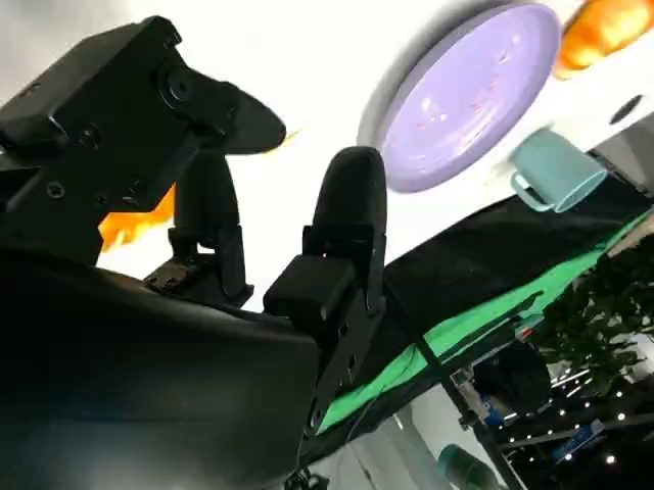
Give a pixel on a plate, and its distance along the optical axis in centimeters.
465,92, 36.9cm
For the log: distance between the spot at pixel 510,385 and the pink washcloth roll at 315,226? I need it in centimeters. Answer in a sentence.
I can't spot any pink washcloth roll.
